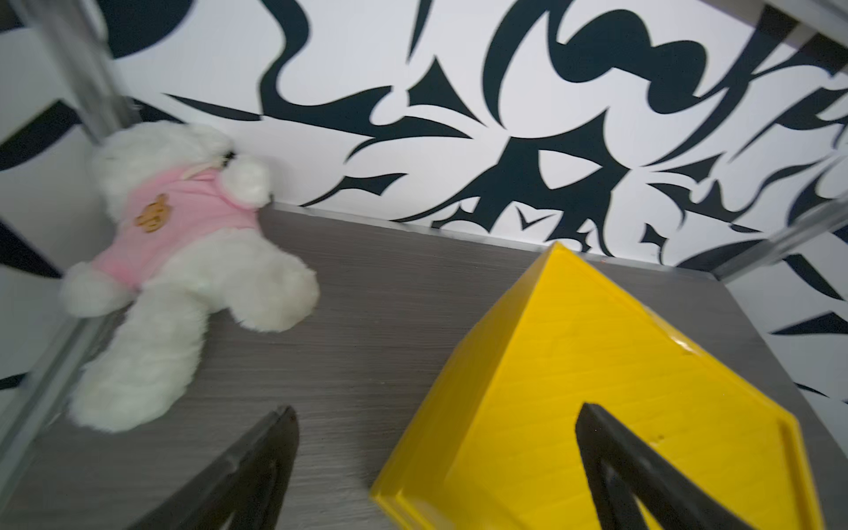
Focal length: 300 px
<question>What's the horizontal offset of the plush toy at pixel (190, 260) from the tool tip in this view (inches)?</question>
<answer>Estimate: 9.1 inches to the left.</answer>
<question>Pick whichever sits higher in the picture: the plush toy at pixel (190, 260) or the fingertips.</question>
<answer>In the picture, the plush toy at pixel (190, 260) appears higher than the fingertips.</answer>
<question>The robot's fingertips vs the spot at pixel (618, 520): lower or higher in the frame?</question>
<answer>In the frame, the robot's fingertips appear higher than the spot at pixel (618, 520).</answer>
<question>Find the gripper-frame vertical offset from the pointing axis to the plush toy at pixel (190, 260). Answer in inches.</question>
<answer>Shift 1.7 inches down.</answer>
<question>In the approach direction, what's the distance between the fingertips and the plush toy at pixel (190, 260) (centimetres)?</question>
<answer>18.8 centimetres from the fingertips.</answer>
